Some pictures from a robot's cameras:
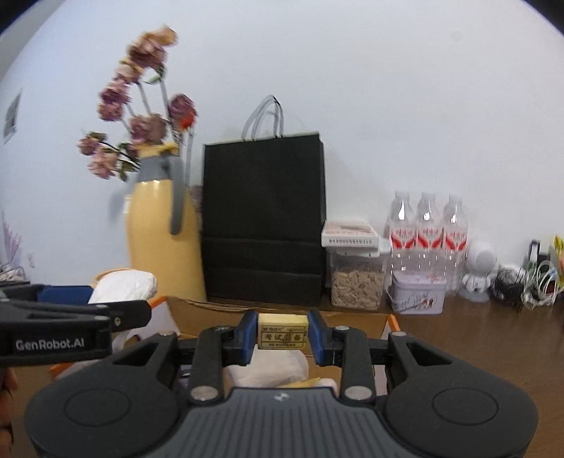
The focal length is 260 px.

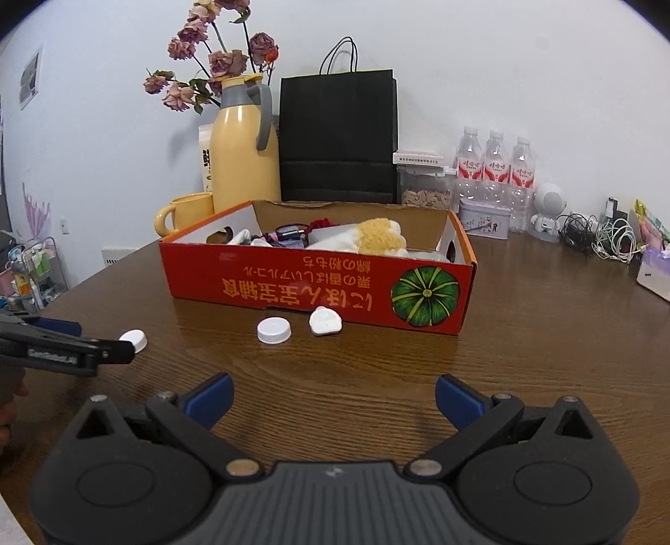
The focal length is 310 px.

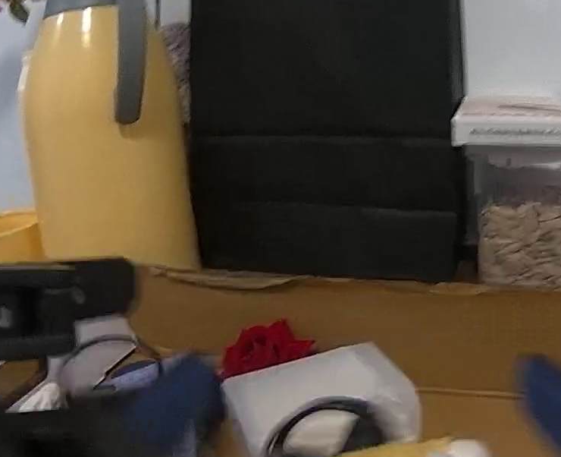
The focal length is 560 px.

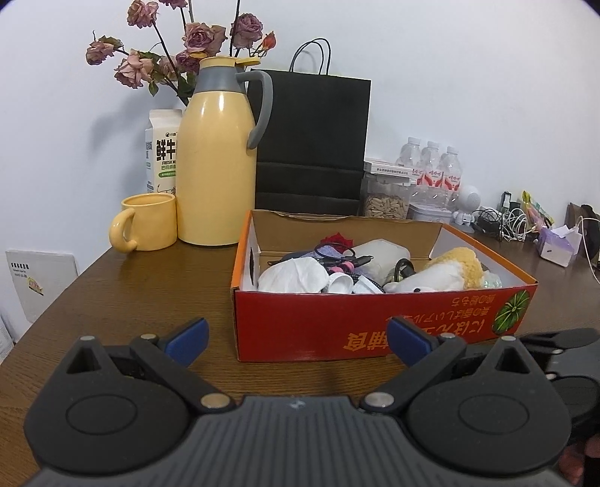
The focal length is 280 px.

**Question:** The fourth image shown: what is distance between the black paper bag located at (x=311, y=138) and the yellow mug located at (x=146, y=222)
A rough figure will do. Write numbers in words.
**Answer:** Three hundred fifty-three millimetres

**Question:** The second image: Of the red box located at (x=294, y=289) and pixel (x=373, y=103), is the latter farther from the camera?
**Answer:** Yes

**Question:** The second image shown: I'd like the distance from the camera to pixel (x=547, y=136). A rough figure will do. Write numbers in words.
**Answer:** Five hundred twenty-four millimetres

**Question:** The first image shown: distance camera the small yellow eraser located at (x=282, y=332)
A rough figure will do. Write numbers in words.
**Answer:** One hundred twenty-six millimetres

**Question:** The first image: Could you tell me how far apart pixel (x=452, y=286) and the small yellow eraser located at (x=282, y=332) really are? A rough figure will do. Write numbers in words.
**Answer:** Five hundred twenty-seven millimetres

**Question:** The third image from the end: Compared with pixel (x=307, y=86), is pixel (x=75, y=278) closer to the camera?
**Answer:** No

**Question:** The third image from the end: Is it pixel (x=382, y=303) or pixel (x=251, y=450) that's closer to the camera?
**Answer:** Pixel (x=251, y=450)

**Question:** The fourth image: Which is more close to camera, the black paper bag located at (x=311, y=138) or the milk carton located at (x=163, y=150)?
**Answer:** The milk carton

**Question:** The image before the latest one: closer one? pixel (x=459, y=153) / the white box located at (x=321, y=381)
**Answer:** The white box located at (x=321, y=381)

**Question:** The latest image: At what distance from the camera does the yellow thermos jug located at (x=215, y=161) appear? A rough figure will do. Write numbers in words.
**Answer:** Three hundred ninety-four millimetres

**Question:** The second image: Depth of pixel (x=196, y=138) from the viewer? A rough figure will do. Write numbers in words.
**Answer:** Seven hundred sixty-one millimetres

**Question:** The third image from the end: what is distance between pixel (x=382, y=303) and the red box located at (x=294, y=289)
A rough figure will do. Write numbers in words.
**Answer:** Eighty-three millimetres

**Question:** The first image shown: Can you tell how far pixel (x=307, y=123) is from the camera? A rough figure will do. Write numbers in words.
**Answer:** Five hundred thirty-five millimetres

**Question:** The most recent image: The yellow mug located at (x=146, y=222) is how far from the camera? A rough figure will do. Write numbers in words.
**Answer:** Three hundred eighty-six millimetres

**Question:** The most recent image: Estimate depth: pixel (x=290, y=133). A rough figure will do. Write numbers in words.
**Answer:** Five hundred thirty-two millimetres

